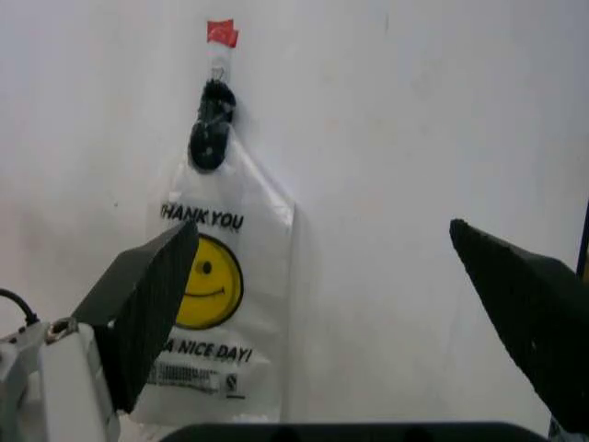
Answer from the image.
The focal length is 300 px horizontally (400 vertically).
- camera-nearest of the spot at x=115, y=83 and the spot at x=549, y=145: spot at x=549, y=145
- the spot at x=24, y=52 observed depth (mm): 652
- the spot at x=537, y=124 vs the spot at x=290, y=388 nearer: spot at x=537, y=124
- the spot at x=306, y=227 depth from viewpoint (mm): 465
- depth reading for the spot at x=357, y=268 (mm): 445
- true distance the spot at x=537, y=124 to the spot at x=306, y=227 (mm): 310
